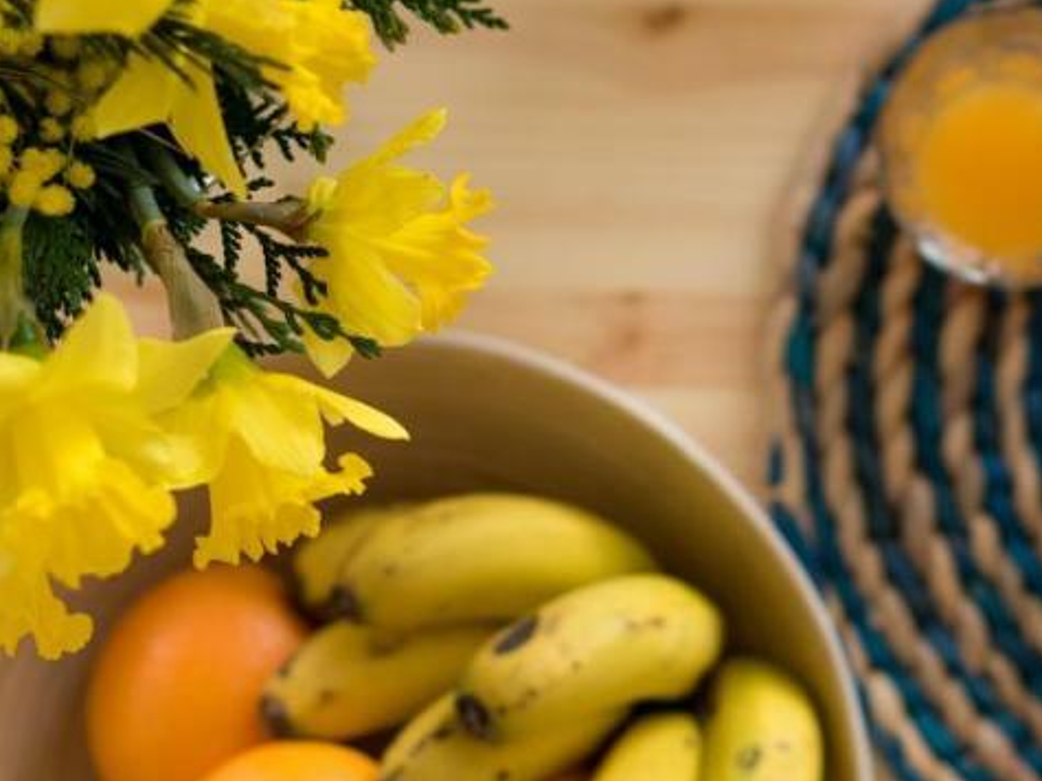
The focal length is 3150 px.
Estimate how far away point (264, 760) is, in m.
0.845
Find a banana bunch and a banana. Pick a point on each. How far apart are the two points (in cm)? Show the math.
Banana bunch: at (540, 703), depth ≈ 83.1 cm
Banana: at (477, 560), depth ≈ 85.6 cm
Offset in the image plane ≈ 4.0 cm
Depth offset = 85.6 - 83.1 = 2.5 cm
Total distance = sqrt(offset in the image plane^2 + depth offset^2) = sqrt(4.0^2 + 2.5^2) = 4.7 cm
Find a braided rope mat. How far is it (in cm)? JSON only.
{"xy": [1016, 459], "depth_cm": 98.3}
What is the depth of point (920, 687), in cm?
97.3
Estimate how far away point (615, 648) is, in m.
0.839
